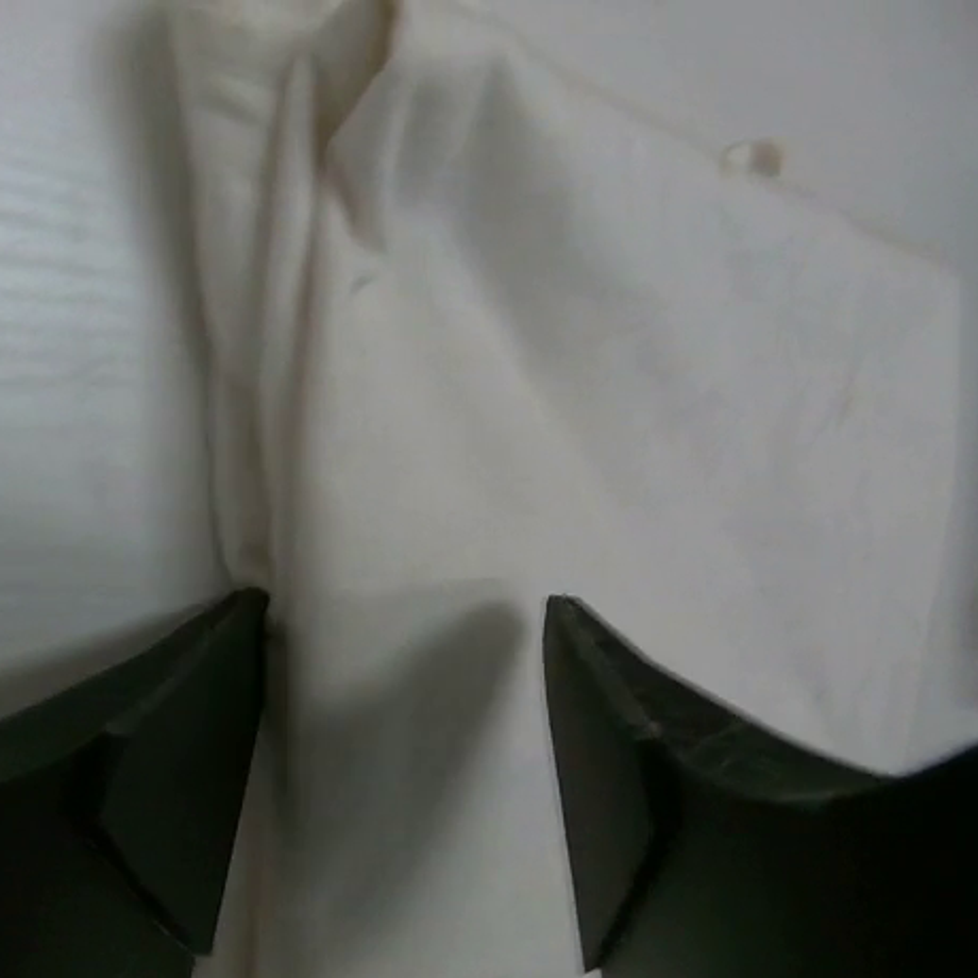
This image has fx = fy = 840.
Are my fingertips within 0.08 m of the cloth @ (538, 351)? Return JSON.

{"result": true}

